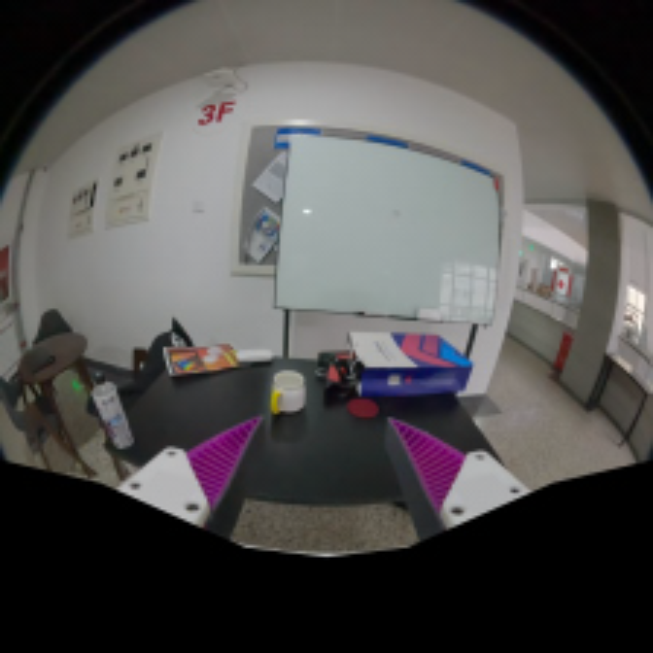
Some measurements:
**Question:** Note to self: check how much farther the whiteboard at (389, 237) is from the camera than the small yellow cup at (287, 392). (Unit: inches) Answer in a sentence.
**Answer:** Subtracting the depth of the small yellow cup at (287, 392) from that of the whiteboard at (389, 237) gives 20.3 inches.

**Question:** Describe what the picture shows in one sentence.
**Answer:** A fisheye view shows a gripper with purple ridged fingers facing a black table with several objects on it, in a white-walled indoor space with a whiteboard behind.

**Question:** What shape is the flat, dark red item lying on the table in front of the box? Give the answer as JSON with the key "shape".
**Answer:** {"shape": "round"}

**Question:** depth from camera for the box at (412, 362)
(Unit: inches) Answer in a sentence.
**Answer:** Looking through the camera, the box at (412, 362) is about 31.1 inches away.

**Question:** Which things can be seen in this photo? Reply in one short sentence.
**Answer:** A whiteboard, a black table, a mug, a colourful box, a red coaster-like disc, a bottle, chairs and two gripper fingers are in view.

